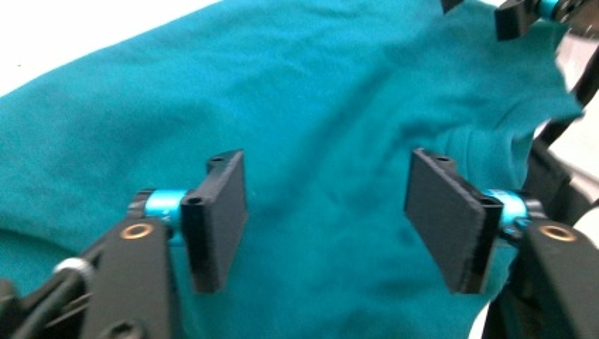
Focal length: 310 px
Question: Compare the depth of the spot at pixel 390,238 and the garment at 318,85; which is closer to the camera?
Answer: Pretty sure it's the spot at pixel 390,238.

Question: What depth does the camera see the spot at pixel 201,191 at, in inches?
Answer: 3.0 in.

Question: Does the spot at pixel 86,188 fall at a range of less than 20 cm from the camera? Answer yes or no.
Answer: yes

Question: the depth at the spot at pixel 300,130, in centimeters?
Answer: Approximately 15.1 cm.

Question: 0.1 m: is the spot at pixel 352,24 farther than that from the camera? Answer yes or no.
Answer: yes

